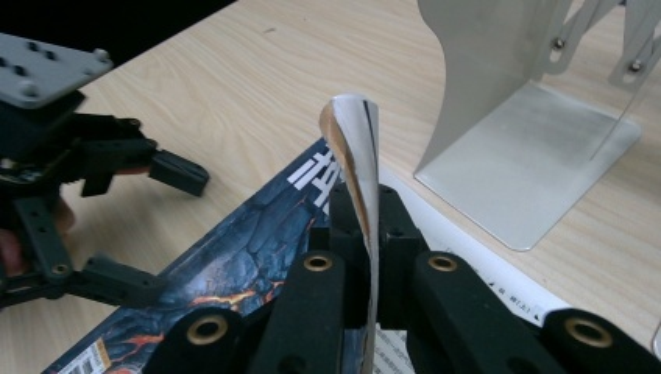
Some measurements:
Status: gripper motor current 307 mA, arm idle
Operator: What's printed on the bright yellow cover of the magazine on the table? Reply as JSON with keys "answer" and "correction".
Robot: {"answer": "dark blue rock-like artwork with glowing orange patches and white lettering", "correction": "the cover is mostly dark blue, not bright yellow"}
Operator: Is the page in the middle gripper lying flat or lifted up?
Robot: It's lifted up and curled, pinched between the black jaws.
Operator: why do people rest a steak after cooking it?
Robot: Resting lets the juices settle back into the meat so less runs out when you cut it.
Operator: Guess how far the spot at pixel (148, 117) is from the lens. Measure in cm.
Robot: 33.6 centimetres
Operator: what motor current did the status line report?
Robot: The status line reported a gripper motor current of 307 mA.
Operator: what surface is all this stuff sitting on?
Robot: a light wood-grain tabletop
